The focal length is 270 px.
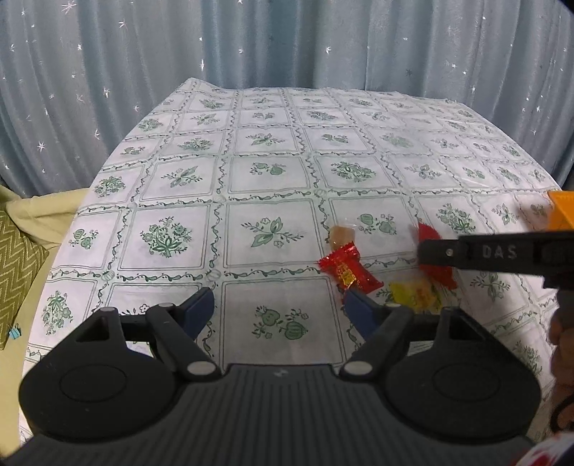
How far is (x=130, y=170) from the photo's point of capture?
31.7 centimetres

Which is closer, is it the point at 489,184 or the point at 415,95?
the point at 489,184

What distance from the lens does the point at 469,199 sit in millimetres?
278

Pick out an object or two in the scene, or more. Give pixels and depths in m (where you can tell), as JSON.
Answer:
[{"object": "red twist candy", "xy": [350, 269], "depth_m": 0.199}, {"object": "orange tray", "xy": [561, 212]}, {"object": "yellow-green cushion", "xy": [14, 258]}, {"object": "red packet", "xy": [431, 233]}, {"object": "yellow candy", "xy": [416, 294], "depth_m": 0.193}]

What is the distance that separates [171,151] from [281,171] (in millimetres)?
165

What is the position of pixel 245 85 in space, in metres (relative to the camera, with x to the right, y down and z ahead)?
(-0.085, -0.354, 0.603)

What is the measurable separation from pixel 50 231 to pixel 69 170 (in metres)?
0.218

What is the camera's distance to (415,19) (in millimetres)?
487

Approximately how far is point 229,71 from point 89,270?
560 millimetres

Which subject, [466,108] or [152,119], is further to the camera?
[466,108]

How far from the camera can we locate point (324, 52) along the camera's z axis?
0.524m

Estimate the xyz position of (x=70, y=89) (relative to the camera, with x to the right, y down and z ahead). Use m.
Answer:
(-0.556, -0.366, 0.474)

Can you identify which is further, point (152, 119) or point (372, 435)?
point (152, 119)

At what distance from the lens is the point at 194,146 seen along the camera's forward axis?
0.354 m

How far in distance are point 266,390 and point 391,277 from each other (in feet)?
0.604

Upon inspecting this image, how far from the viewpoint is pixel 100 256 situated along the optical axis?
8.68 inches

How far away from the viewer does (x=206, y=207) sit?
26.5 cm

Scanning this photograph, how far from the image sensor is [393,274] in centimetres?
21.1
